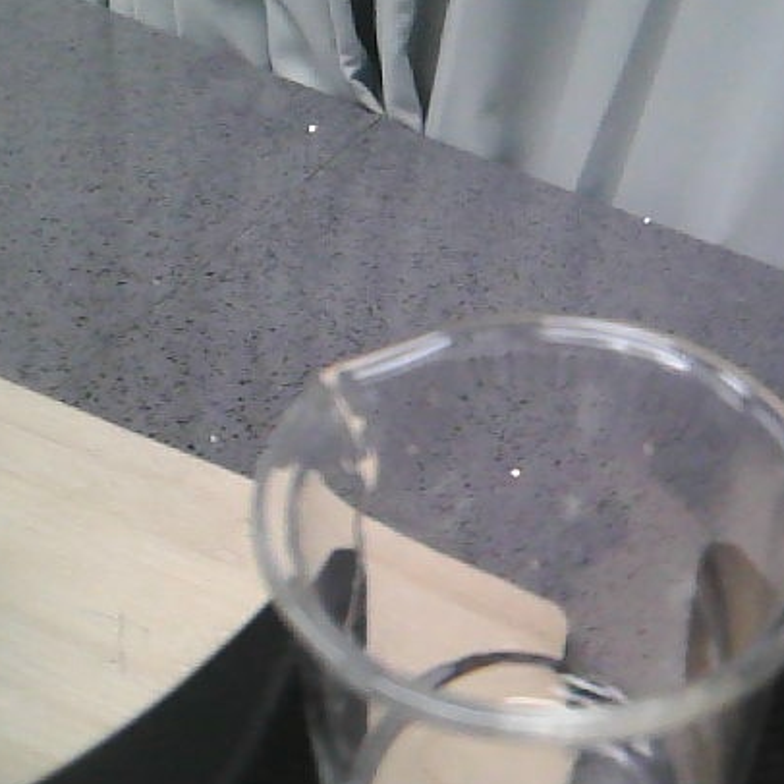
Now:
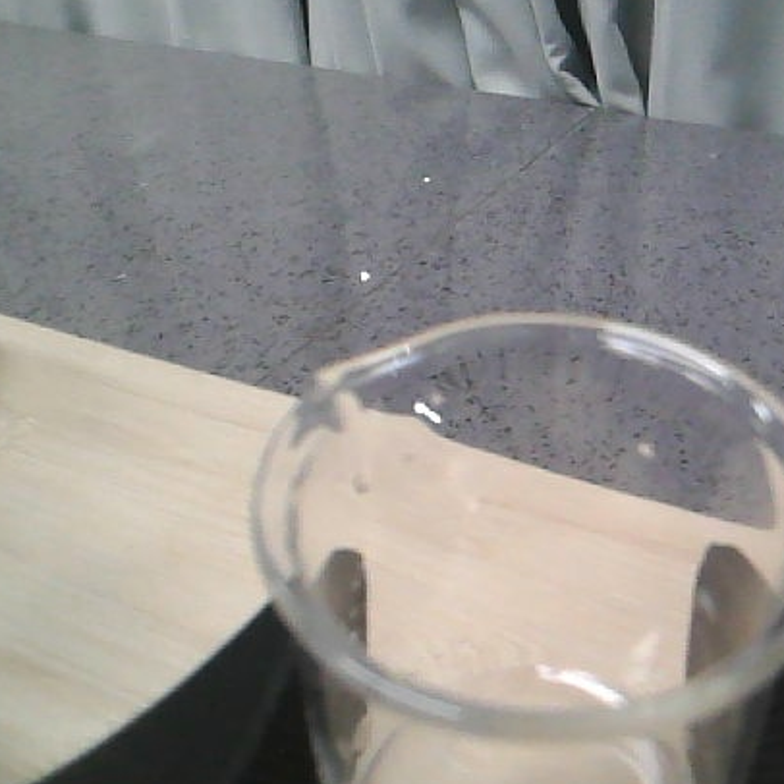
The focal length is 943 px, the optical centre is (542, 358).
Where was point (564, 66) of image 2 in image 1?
[356, 75]
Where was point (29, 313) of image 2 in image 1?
out of view
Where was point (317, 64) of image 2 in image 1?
[116, 9]
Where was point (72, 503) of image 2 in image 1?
out of view
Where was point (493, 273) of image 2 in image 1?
[271, 292]
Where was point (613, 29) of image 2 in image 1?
[402, 59]
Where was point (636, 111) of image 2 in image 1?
[414, 127]
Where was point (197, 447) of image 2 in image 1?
[18, 460]
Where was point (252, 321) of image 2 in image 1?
[53, 320]
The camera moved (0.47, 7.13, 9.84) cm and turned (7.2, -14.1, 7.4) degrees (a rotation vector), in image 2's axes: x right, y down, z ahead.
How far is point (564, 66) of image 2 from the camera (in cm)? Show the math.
Match in image 1: (356, 75)
Lens distortion: small
With the camera's turn undone = (356, 75) rotated by (-7.2, 14.1, -7.4) degrees = (566, 215)
Parallax in y = 215 - 66 = 149 px
Pixels from centre = 215 - 358 = -143 px
Depth = (focal length * move down - pixels from centre * move ahead) / parallax = (943 * 7.13 - (-143) * 9.84) / 149 = (6723.59 - (-1407.12)) / 149 = 8130.71 / 149 = 54.6 cm
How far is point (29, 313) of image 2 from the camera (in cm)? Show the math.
Match in image 1: out of view, so can't triangulate
Depth by eye ~ 35.0 cm
